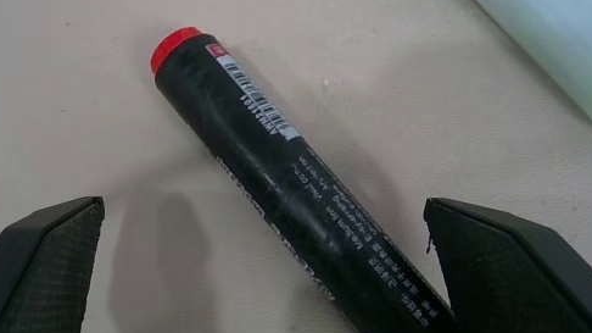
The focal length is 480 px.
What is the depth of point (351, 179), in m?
0.117
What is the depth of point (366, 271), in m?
0.095
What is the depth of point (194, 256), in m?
0.112
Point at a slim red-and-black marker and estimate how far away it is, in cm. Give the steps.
Position in the image: (327, 228)
Opposite edges: (313, 277), (377, 224)
Size in pixels = sqrt((377 - 313)^2 + (277 - 224)^2) = 83 px
Actual size: about 1.7 cm
Distance from the camera = focal length * actual size / size in pixels = 480 * 1.7 / 83 = 9.8 cm
